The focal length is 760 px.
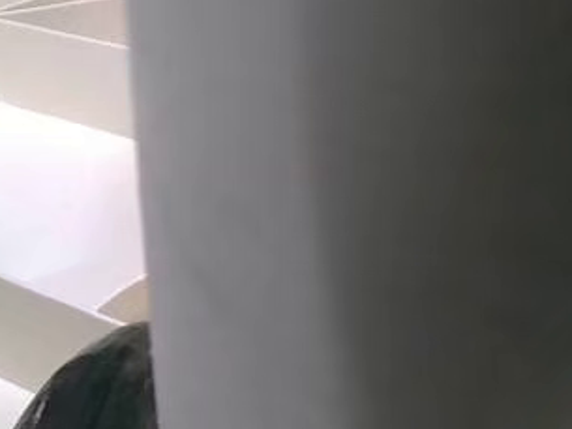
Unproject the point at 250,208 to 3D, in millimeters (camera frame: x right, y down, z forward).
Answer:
(-3, 0, 57)

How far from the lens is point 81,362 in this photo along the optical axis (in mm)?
74

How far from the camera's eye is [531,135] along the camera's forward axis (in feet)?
0.16

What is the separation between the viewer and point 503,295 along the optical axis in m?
0.05

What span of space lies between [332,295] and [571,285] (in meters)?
0.02

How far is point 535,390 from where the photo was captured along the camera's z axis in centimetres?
5.6

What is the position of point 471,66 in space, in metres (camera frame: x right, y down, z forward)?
(0.012, -0.010, 0.050)

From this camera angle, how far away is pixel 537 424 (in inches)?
2.24

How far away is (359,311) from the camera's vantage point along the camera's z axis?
0.183 ft

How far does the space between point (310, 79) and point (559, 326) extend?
0.03 m

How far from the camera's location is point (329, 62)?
0.170ft

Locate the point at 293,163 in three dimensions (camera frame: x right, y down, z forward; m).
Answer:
(0.001, -0.004, 0.054)

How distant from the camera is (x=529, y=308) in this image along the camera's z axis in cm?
5.4

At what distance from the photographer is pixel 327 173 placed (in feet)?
0.18

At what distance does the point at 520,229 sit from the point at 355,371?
1.6 centimetres

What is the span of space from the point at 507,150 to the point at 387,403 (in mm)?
21
